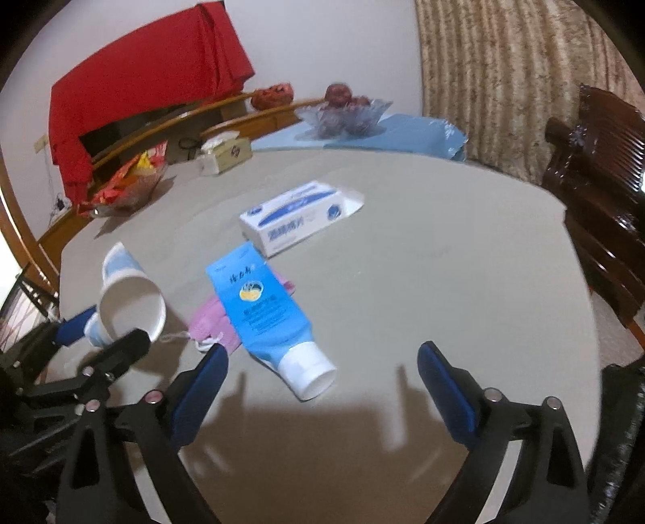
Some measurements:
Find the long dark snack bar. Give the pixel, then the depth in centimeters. Not in view.
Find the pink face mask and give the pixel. 214,323
